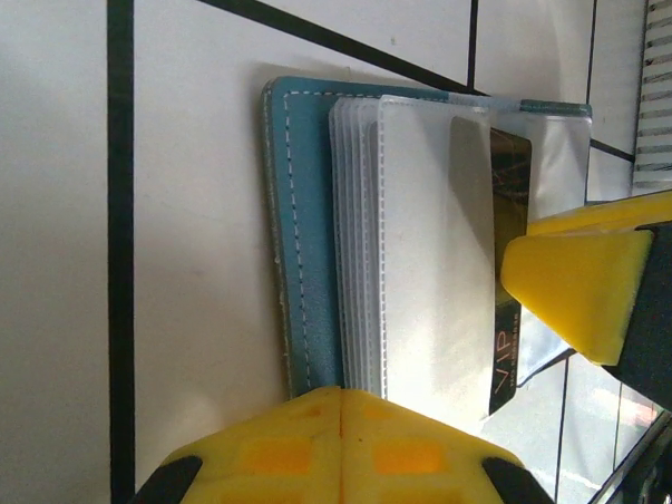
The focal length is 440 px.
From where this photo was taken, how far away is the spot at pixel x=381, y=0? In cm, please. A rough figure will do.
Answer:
Roughly 10 cm.
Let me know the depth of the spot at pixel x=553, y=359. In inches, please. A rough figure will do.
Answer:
Roughly 8 in.
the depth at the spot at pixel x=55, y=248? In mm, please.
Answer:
Roughly 63 mm.
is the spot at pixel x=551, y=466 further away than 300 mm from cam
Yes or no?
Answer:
No.
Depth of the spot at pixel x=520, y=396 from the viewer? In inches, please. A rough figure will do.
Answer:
Roughly 7 in.
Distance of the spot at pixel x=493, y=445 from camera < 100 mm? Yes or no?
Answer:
Yes.
